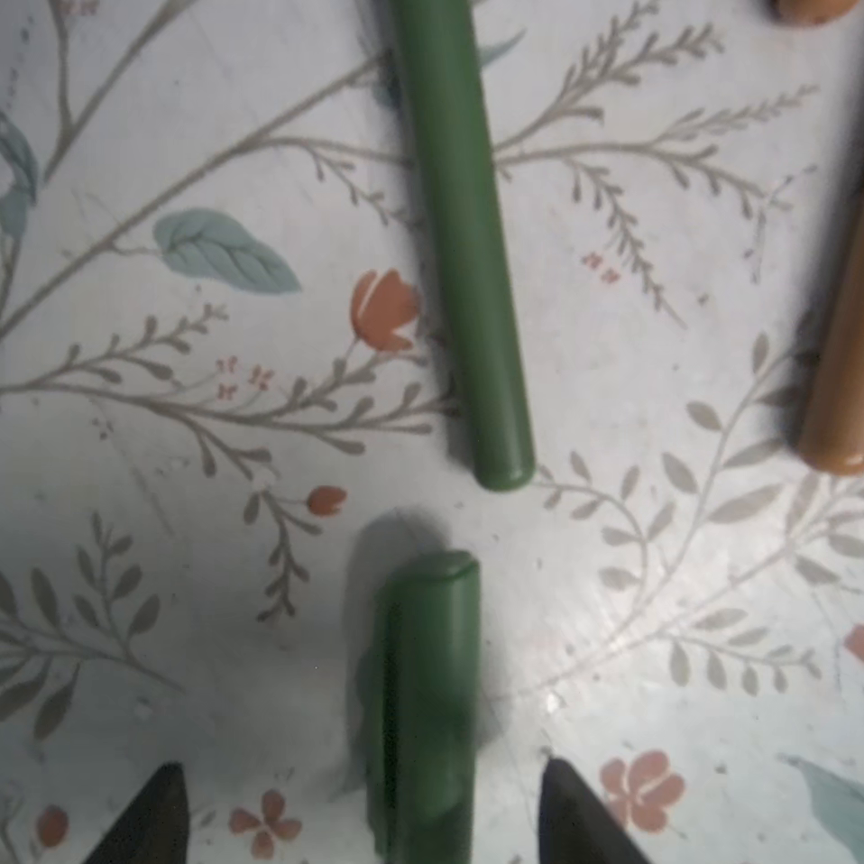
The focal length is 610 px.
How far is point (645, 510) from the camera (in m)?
0.102
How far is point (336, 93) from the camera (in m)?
0.091
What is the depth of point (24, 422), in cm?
9.7
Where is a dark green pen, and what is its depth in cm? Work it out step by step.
Pixel: (488, 319)
Endpoints: (425, 202), (496, 191)
Size in the image = sqrt((496 - 425)^2 + (202 - 191)^2) = 72 px
Real size ≈ 1.0 cm
Depth = focal length * real size / size in the image = 610 * 1.0 / 72 = 8.5 cm
